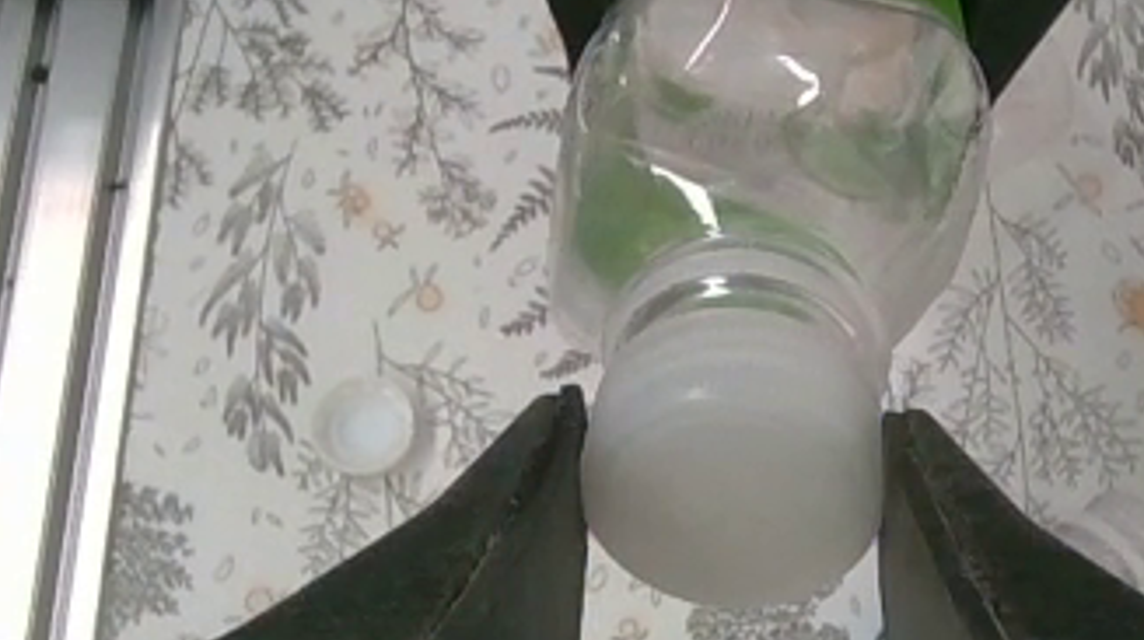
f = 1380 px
To move the loose cap seen at column 369, row 431 onto the spot of the white cap seen at column 725, row 435 by the shortest path, which way does it go in the image, right or left?
A. right
B. left
Answer: A.
Reading across the image the way English is read, which one comes earlier, the white cap seen at column 725, row 435 or the loose cap seen at column 369, row 431?
A. the loose cap
B. the white cap
Answer: A.
If the camera focused exactly on the loose cap seen at column 369, row 431, would the white cap seen at column 725, row 435 be blurred because it lies behind the focus or in front of the focus?
A. behind the focus
B. in front of the focus
Answer: B.
